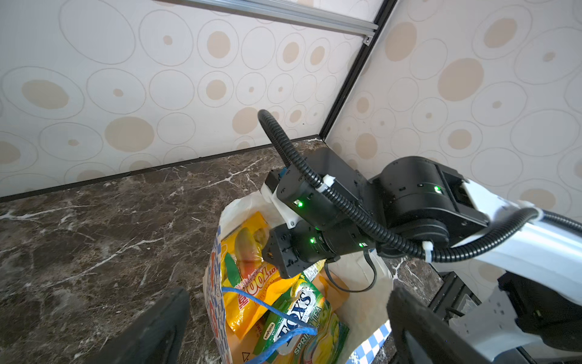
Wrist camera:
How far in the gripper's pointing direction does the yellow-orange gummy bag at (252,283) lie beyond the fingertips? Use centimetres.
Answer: 17.1
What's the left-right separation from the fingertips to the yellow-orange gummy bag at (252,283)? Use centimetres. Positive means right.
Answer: -5.7
